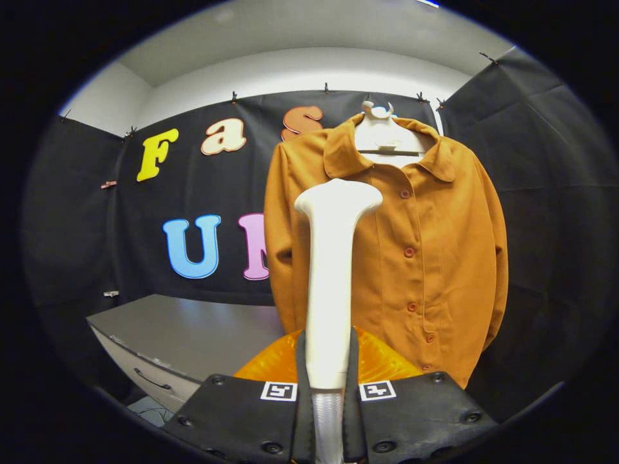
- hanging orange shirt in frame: yes
